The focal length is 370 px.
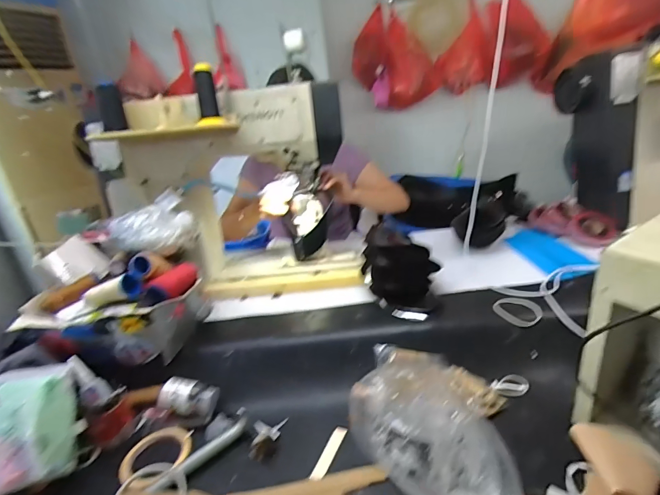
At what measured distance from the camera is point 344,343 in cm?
66.5

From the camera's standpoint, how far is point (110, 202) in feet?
2.783

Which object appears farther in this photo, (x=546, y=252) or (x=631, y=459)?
(x=546, y=252)

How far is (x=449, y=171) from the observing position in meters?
2.229

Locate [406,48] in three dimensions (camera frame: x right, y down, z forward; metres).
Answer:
(0.415, -1.078, 1.986)

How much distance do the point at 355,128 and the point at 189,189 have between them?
145.8cm

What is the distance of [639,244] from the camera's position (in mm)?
449

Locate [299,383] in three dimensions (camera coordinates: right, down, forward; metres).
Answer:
(-0.054, 0.237, 0.639)

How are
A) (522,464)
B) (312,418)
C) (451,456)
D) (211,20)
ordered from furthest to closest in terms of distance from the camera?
(211,20), (312,418), (522,464), (451,456)

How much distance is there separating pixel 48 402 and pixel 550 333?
79.2 centimetres

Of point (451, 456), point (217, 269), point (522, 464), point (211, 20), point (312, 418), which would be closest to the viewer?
point (451, 456)

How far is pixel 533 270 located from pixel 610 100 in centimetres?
44.9

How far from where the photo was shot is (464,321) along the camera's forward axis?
69.9 centimetres

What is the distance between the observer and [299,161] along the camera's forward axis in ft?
2.770

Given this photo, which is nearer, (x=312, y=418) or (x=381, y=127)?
(x=312, y=418)

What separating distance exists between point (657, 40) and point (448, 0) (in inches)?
59.31

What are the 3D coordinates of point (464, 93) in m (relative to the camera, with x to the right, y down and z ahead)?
(0.776, -0.887, 2.118)

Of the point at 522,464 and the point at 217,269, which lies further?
the point at 217,269

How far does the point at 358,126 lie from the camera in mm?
2129

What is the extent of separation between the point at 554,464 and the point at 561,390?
0.135 m

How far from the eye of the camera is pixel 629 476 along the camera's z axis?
446 millimetres

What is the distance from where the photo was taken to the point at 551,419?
54.4 centimetres

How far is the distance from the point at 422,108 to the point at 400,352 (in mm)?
1825
